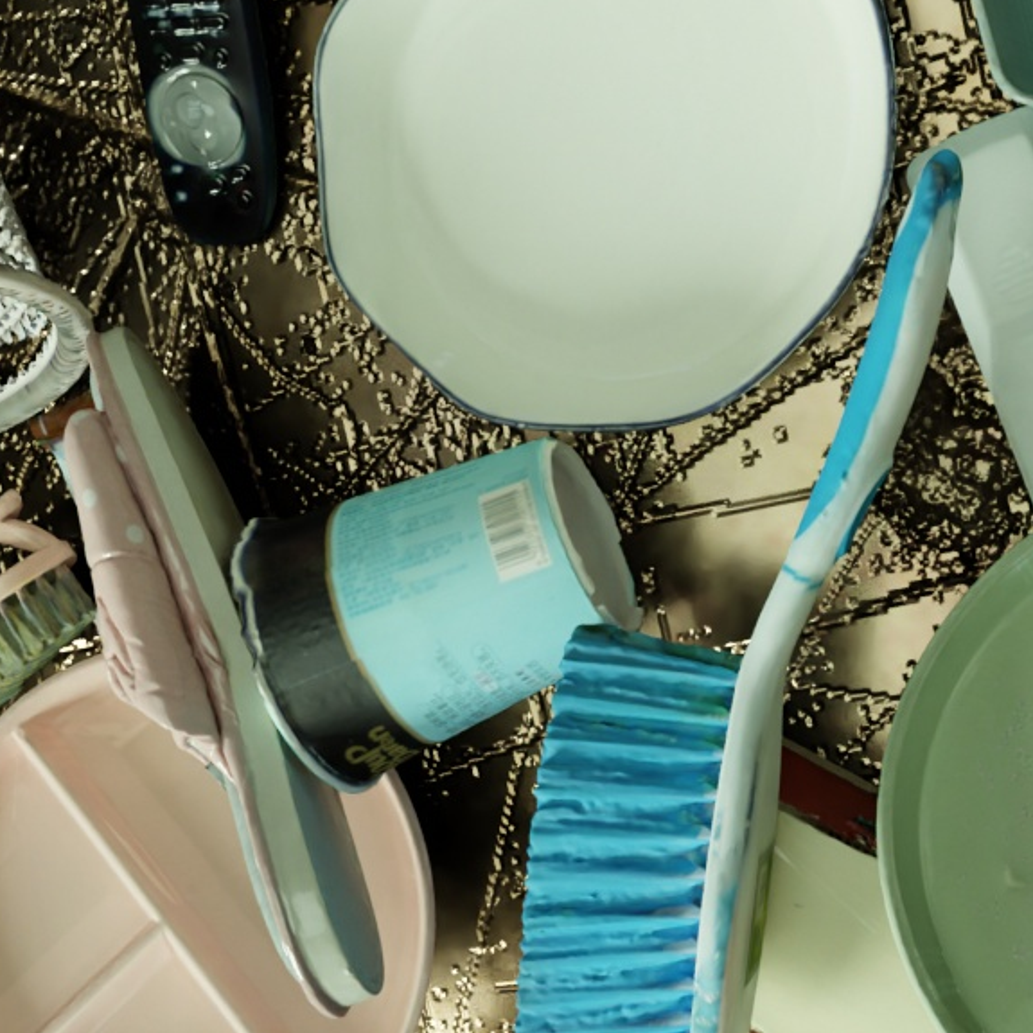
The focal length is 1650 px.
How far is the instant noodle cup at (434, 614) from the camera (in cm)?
59.6
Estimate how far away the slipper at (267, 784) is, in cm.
61.5
